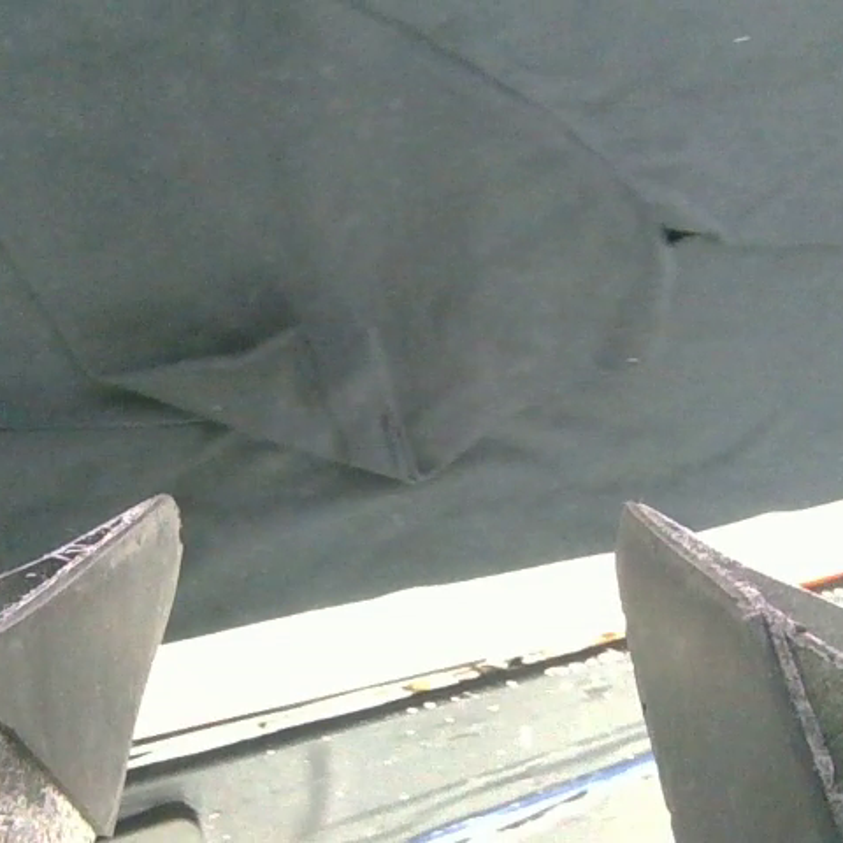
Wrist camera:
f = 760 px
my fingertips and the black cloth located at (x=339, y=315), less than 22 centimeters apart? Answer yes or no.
Yes
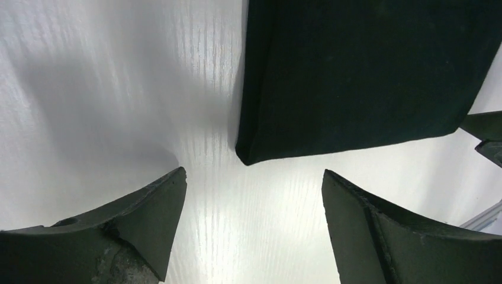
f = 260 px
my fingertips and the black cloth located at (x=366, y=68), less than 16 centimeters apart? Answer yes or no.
Yes
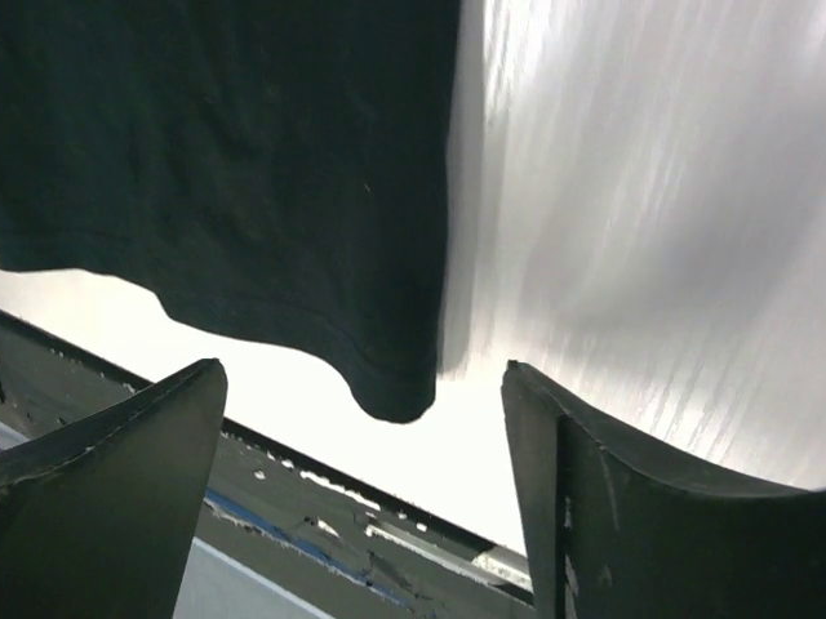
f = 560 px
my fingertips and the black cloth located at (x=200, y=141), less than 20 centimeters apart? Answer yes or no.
Yes
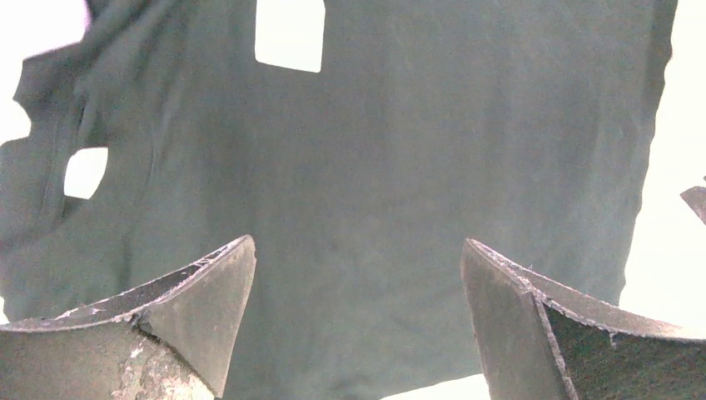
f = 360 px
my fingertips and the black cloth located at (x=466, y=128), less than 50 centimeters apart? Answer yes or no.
Yes
